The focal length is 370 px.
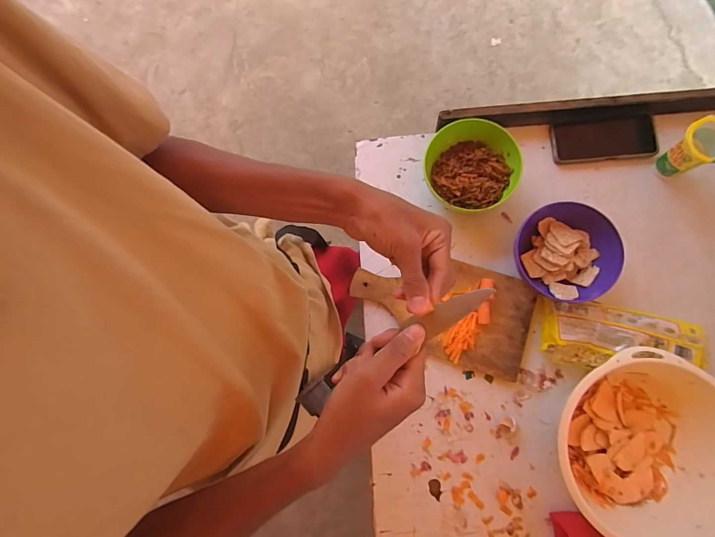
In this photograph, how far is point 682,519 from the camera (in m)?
0.492

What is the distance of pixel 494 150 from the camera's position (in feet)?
2.012

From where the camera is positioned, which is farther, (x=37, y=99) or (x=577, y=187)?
(x=577, y=187)

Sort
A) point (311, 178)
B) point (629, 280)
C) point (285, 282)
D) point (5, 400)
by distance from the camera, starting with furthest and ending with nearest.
point (629, 280) → point (285, 282) → point (311, 178) → point (5, 400)

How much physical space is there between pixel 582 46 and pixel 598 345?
59.54 inches

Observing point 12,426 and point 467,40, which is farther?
point 467,40

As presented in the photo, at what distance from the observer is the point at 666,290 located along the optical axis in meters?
0.598

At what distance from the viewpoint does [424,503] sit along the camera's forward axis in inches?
22.54

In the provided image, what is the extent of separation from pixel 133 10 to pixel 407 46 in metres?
1.252

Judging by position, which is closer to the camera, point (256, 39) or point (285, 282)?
point (285, 282)

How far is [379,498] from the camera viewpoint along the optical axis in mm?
582

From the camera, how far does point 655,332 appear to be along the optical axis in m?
0.548

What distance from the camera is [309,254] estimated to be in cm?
51.4

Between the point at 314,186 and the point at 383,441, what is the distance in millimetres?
454

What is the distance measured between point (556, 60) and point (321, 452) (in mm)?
1798

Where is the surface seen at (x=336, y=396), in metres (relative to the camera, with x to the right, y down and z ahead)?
(-0.016, 0.099, 0.283)

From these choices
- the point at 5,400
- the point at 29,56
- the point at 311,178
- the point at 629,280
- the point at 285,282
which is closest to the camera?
the point at 5,400

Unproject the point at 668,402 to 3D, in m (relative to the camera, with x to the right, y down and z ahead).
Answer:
(0.474, 0.204, 0.557)

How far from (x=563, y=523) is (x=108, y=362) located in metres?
0.646

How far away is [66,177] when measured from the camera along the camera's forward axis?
0.654 feet

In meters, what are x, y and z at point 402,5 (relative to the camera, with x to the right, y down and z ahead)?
(0.198, -1.163, 1.618)

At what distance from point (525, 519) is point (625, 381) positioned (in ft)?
0.869

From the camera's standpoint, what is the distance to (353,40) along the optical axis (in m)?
1.610
